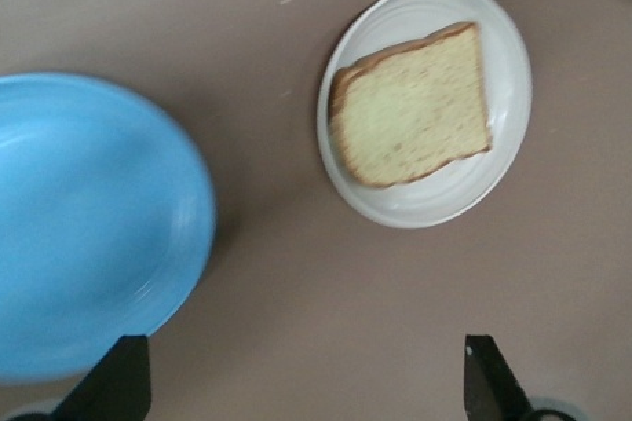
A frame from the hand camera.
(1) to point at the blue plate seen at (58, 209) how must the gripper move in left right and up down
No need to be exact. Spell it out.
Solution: Left one hundred seventy-five millimetres and up three millimetres.
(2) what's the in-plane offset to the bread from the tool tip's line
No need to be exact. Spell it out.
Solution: Right sixty-one millimetres and up sixty-six millimetres.
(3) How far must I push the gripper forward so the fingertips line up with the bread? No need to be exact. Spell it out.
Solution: Two hundred sixty-eight millimetres.
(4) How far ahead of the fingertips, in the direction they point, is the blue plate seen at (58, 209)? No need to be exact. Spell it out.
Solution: One hundred eighty-two millimetres.
